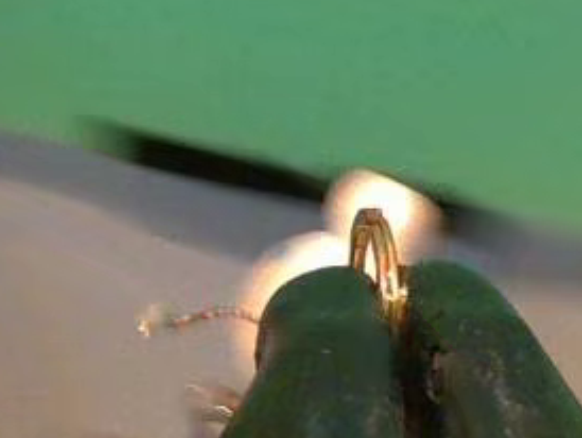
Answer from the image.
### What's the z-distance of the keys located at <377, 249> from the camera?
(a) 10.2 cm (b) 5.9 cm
(a) 10.2 cm

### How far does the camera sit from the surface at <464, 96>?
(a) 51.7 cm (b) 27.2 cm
(b) 27.2 cm

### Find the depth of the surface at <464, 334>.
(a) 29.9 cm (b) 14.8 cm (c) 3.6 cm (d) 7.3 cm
(d) 7.3 cm

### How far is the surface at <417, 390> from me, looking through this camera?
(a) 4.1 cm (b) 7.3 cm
(b) 7.3 cm

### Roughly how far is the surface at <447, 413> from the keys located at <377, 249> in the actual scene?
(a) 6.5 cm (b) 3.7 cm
(b) 3.7 cm

